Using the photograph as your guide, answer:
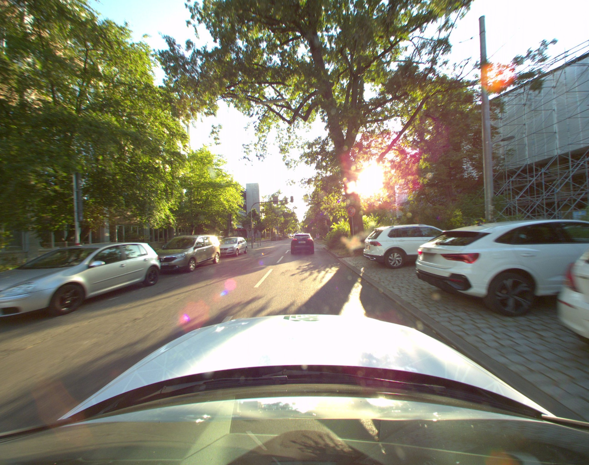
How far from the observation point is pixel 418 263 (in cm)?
495

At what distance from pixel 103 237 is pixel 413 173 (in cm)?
2163

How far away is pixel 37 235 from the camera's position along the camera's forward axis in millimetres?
10921

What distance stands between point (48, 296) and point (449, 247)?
311 inches

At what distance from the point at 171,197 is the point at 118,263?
28.8ft

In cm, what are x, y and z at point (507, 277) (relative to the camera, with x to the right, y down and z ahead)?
(354, 77, 373)

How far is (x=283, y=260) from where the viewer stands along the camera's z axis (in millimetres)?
12721

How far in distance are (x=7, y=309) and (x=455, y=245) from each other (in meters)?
8.28

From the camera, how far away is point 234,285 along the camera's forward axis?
22.1ft

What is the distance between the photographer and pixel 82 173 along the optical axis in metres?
7.24

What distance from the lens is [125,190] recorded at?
34.4 ft

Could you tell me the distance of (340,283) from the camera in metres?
6.72

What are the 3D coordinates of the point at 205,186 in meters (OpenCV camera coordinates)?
(-9.09, -4.36, 21.59)

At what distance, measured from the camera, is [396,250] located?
26.2 ft

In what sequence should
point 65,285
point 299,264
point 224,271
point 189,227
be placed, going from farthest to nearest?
point 189,227
point 299,264
point 224,271
point 65,285

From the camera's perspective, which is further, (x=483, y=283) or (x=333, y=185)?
(x=333, y=185)

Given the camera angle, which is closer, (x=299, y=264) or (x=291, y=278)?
(x=291, y=278)

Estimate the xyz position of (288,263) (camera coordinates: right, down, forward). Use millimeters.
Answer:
(-548, 1668, 11670)

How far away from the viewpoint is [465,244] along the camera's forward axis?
13.0ft

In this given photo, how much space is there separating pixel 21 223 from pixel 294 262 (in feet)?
35.7

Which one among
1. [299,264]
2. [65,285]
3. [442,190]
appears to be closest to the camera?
[65,285]

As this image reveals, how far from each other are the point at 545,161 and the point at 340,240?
69.8 feet

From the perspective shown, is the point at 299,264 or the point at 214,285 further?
the point at 299,264
